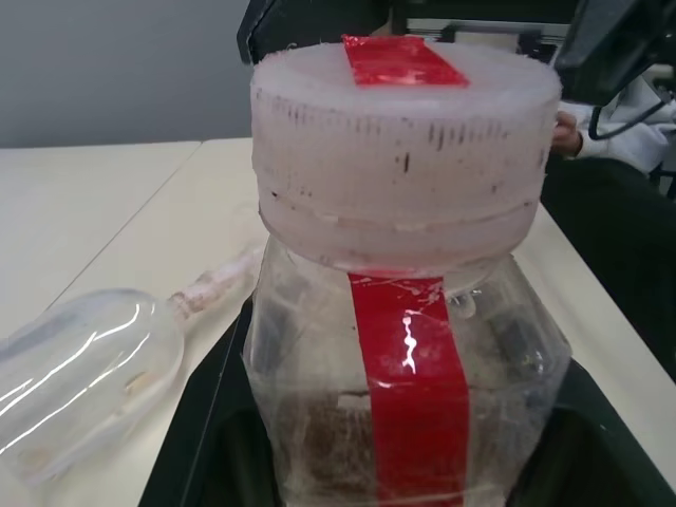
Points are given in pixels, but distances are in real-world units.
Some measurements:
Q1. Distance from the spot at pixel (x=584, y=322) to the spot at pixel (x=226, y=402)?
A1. Looks like 10.5 inches.

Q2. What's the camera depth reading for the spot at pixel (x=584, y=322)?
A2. Depth: 10.3 inches.

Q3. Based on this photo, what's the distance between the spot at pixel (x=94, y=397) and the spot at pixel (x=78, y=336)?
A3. ~1.2 inches

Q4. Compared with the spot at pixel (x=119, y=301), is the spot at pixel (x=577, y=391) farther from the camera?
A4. nope

